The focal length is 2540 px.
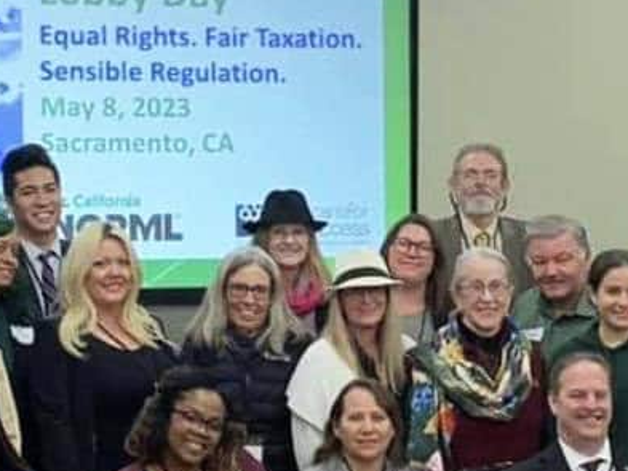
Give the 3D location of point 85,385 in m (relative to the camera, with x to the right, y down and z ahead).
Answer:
(-0.47, 0.31, 5.24)

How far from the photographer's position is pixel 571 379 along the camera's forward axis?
489cm

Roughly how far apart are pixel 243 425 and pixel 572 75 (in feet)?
11.2

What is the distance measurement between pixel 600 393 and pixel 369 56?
10.8 feet

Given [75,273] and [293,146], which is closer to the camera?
[75,273]

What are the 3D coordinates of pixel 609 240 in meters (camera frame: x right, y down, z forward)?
(0.96, 0.02, 8.21)

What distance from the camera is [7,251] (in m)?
5.45

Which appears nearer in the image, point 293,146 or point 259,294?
point 259,294

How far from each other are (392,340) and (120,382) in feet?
1.86

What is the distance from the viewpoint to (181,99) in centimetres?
788

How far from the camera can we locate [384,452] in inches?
193

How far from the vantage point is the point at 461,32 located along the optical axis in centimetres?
808

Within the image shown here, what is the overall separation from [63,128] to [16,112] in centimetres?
15

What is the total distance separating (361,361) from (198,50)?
9.33ft

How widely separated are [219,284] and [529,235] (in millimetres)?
764

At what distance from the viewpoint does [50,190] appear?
5.96 metres

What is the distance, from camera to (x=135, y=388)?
5.24m

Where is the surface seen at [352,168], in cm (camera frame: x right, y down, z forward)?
(12, -21, 801)

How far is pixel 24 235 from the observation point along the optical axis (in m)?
6.05

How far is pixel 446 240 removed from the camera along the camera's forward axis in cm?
666
